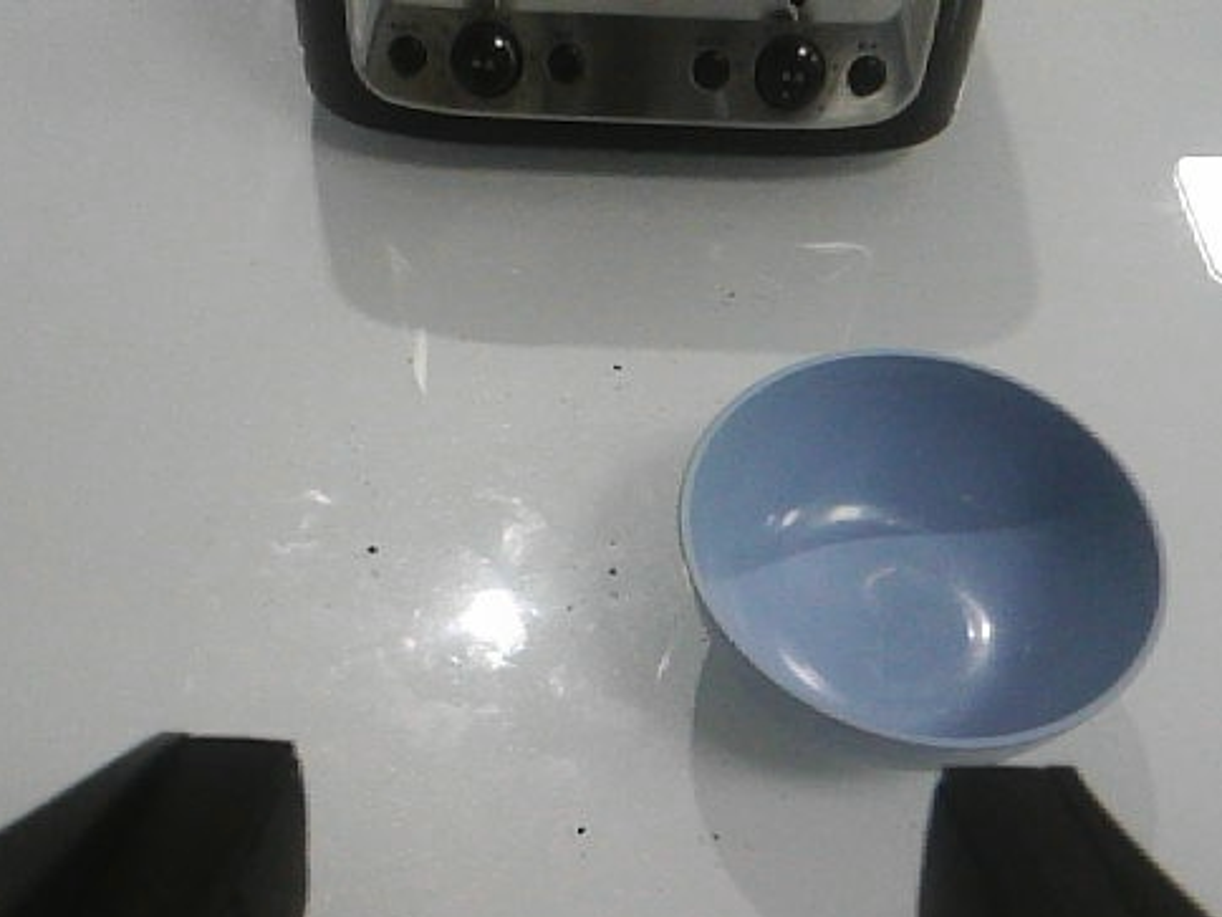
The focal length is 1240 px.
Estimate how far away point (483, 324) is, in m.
0.458
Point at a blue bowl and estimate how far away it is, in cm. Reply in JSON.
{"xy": [917, 544], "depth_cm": 40.2}
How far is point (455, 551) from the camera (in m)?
0.401
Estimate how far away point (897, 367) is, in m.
0.384
